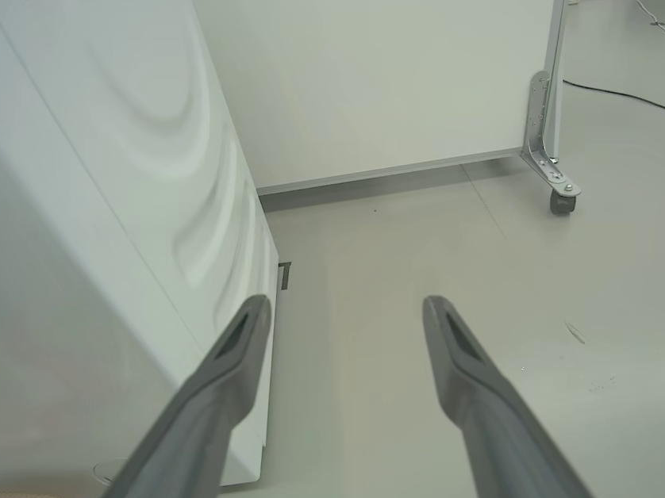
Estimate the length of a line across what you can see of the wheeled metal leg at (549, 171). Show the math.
Actual size ~ 25.6 cm
Edge pixels: (529, 94), (561, 213)
Size in the image = sqrt((561 - 529)**2 + (213 - 94)**2) = 123 px
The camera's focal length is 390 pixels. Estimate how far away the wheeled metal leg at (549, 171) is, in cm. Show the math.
Distance = focal length * actual size / size in the image = 390 * 25.6 / 123 = 81.2 cm
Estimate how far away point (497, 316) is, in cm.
63.1
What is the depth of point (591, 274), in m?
0.66
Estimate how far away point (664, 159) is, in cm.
87.6
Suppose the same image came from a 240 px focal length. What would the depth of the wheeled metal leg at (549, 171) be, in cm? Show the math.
Distance = focal length * actual size / size in the image = 240 * 25.6 / 123 = 50.0 cm
